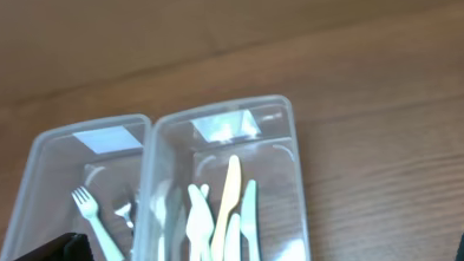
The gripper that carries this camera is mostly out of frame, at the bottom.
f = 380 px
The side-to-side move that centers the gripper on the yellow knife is 5.4 centimetres left.
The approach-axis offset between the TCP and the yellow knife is 36.1 centimetres.
